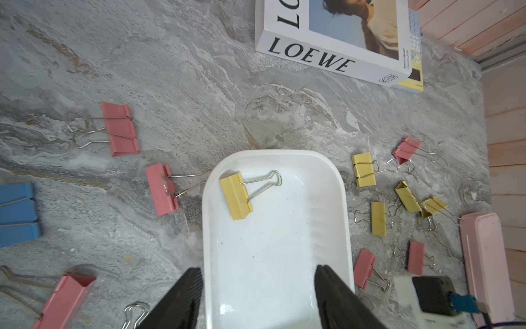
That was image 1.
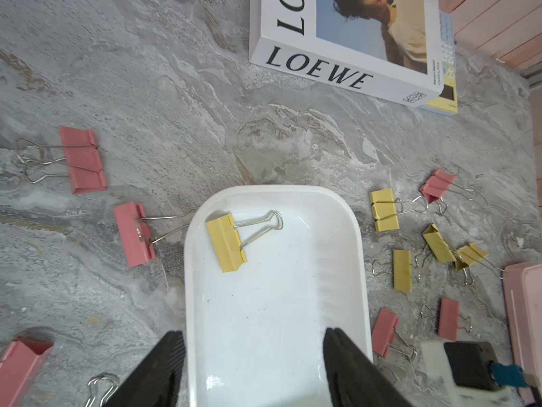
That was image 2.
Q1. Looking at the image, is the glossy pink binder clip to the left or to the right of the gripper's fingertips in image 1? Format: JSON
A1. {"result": "left"}

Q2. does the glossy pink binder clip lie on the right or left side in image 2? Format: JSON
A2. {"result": "left"}

